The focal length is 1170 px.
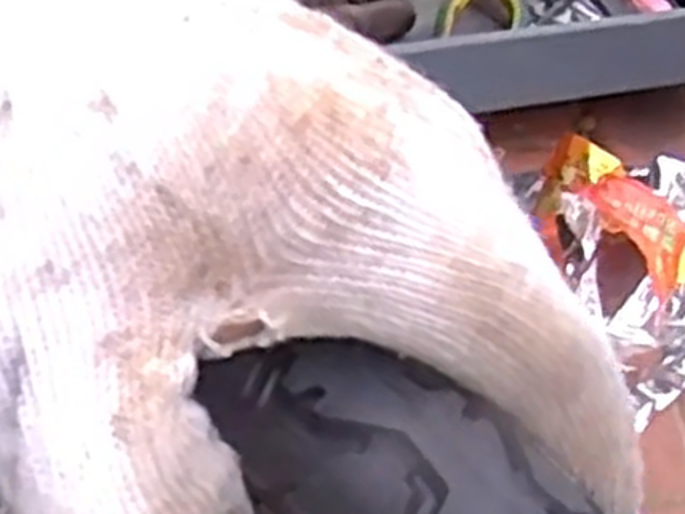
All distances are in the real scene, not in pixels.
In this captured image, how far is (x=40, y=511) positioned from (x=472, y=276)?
0.222 feet

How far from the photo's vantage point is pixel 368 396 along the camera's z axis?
0.18 m

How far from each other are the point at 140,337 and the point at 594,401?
0.231ft

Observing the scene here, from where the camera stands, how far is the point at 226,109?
0.17 metres

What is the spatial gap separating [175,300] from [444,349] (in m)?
0.04

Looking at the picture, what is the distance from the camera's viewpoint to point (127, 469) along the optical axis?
16.7 centimetres

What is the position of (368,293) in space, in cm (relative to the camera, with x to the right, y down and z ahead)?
(0.4, 0.5, 17.5)

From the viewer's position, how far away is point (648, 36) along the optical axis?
0.90 metres

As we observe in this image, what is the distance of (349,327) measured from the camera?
0.18m

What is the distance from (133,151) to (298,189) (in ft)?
0.07

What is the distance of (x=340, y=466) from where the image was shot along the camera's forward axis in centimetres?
17.3

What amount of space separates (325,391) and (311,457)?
0.01 metres

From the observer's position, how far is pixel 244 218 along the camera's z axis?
0.560 ft

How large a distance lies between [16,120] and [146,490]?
0.176ft

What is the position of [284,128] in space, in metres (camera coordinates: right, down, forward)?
(-0.008, -0.018, 0.173)

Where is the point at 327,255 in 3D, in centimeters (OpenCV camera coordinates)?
(-0.2, 0.0, 17.4)

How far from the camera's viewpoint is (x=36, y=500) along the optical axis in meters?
0.17

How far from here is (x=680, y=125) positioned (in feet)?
3.34
